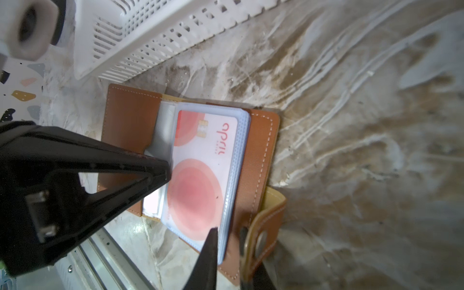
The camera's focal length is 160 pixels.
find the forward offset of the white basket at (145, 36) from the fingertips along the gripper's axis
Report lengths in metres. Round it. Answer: 0.07 m
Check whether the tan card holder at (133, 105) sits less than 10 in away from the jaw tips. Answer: yes
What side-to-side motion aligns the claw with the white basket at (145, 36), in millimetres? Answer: left by 53 mm
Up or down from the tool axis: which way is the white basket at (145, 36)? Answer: up
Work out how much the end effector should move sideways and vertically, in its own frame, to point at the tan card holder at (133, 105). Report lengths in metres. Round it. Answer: left by 0.08 m; up by 0.05 m
